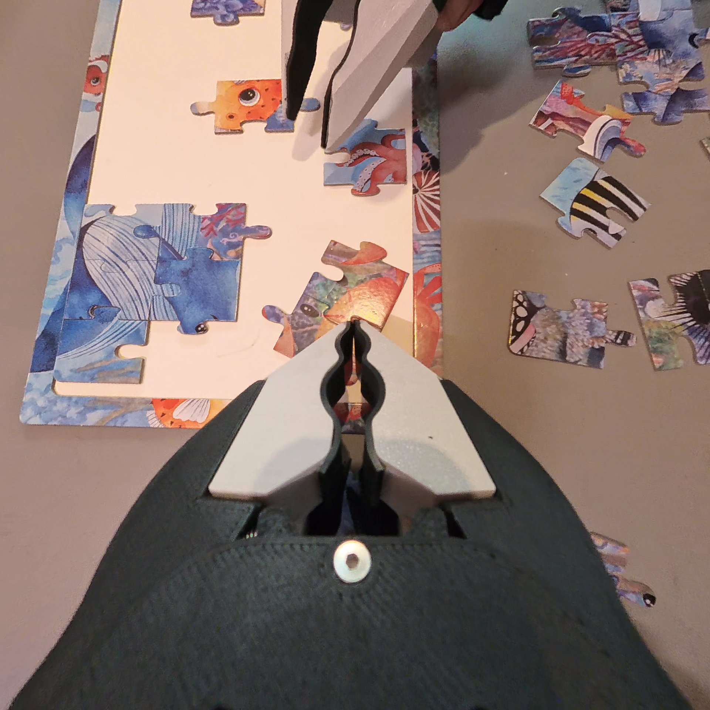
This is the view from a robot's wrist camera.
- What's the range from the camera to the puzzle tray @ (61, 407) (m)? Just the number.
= 0.154
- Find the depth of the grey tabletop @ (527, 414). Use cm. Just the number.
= 14.6
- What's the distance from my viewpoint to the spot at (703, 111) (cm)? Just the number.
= 16.8
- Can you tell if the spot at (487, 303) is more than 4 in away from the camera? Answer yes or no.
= Yes
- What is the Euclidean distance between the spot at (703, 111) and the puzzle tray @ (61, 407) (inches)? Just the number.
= 15.2
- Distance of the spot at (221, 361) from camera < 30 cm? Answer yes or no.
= Yes
